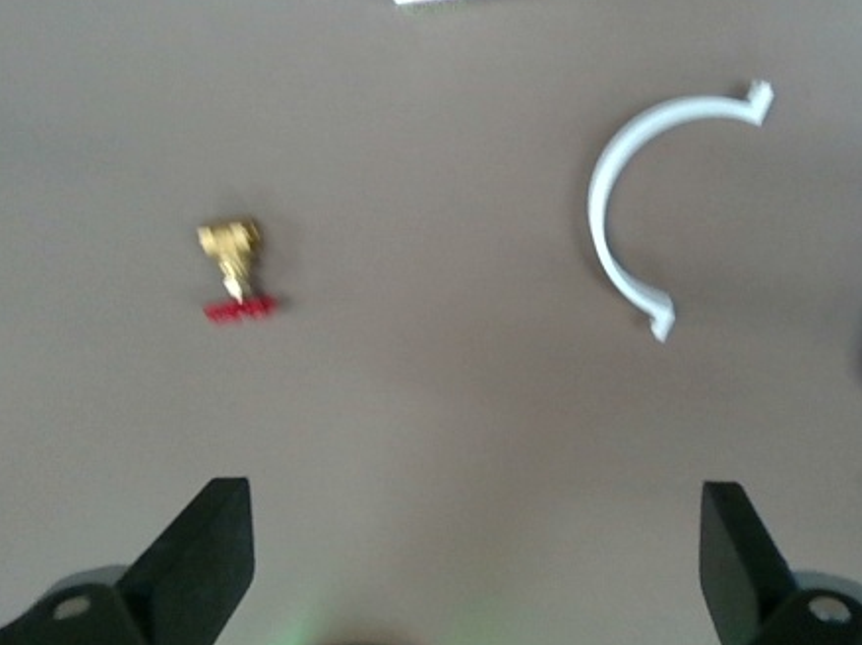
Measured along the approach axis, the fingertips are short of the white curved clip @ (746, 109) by 37.8 cm.
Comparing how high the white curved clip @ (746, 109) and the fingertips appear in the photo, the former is higher.
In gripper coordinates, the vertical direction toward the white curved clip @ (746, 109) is up.
